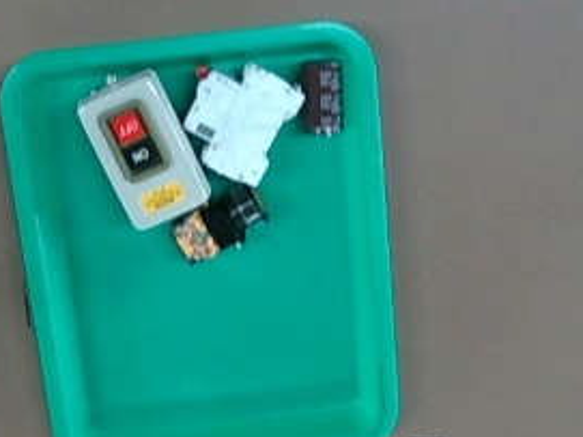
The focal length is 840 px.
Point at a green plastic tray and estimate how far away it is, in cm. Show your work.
Position in the image: (250, 358)
Opposite edges: (27, 272), (388, 231)
Span in the image = sqrt((388 - 27)^2 + (272 - 231)^2) = 363 px
Real span: about 26.7 cm
Depth = focal length * real span / span in the image = 840 * 26.7 / 363 = 61.8 cm
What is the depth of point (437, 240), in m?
0.641
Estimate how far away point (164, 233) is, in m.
0.628
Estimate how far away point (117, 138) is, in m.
0.566
